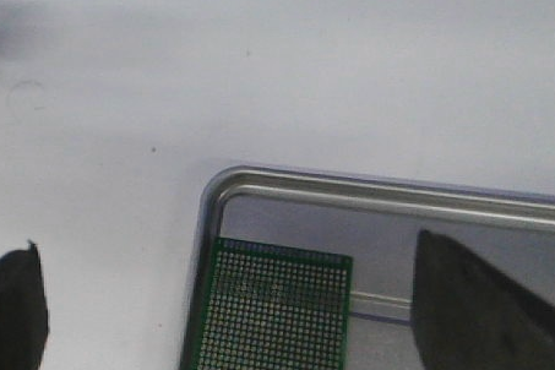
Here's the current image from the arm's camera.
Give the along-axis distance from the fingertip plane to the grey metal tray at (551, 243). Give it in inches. 4.4 inches.
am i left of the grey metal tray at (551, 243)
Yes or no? Yes.
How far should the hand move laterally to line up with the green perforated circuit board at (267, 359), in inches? 0.7 inches right.
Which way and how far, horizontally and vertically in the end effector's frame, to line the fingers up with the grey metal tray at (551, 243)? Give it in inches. 5.2 inches right / 2.4 inches down.
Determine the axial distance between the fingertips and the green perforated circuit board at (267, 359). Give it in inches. 3.7 inches.
